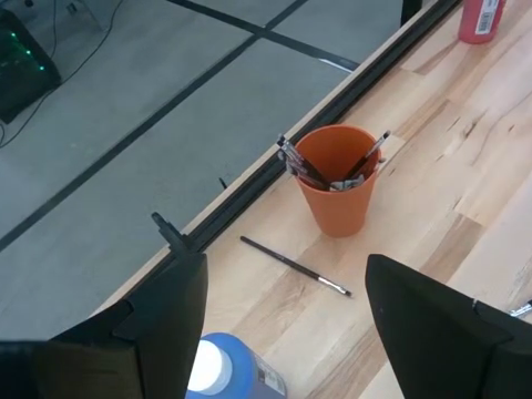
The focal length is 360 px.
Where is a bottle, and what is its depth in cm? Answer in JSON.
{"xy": [479, 20], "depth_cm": 49.1}
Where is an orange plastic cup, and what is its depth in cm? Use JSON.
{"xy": [334, 145], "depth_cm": 36.2}
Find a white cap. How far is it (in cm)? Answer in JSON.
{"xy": [211, 375], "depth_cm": 19.7}
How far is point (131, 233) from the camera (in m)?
1.59
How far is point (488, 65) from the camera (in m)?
0.49
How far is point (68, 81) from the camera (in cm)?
244.8
